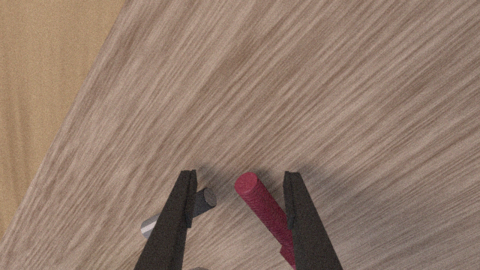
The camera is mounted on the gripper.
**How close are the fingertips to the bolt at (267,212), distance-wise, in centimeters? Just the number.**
2.2

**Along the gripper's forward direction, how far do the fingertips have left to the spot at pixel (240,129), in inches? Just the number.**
0.3

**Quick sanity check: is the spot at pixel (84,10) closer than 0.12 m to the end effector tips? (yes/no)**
yes

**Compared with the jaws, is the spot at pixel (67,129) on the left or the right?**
left

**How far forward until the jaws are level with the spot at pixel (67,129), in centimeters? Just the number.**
0.5

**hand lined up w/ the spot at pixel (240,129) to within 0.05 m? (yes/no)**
yes

